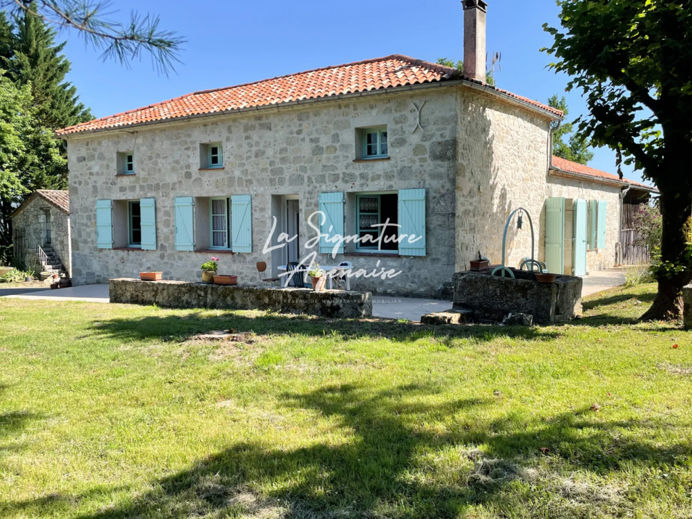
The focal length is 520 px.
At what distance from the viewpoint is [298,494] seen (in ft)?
9.04

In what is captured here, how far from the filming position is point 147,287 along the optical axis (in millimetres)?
10168

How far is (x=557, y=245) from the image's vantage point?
1338 centimetres

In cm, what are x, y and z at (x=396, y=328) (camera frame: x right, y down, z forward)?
(66, 89, 681)

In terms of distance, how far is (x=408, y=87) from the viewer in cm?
995

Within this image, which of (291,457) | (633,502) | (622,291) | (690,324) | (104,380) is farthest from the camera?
(622,291)

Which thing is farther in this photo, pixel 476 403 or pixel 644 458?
pixel 476 403

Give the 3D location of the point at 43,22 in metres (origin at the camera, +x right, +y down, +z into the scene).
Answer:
(-1.96, -1.54, 3.37)

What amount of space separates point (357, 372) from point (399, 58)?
31.6 ft

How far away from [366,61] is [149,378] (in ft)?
33.9

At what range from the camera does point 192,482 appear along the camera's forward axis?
2.90m

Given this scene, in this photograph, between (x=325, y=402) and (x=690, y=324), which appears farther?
(x=690, y=324)

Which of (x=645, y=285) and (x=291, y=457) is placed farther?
(x=645, y=285)

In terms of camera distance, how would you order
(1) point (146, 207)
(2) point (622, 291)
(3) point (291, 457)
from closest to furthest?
(3) point (291, 457), (2) point (622, 291), (1) point (146, 207)

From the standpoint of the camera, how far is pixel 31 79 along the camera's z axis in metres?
24.2

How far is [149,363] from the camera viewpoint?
5373mm

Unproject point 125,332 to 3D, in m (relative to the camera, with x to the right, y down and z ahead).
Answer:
(-2.99, 0.98, 7.05)

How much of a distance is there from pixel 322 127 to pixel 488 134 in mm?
3567

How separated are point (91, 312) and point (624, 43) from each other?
9352 mm

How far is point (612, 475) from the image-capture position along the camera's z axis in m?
2.82

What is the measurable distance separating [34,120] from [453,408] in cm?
2572

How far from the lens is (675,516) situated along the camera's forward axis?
2470 millimetres

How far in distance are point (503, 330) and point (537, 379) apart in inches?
80.0
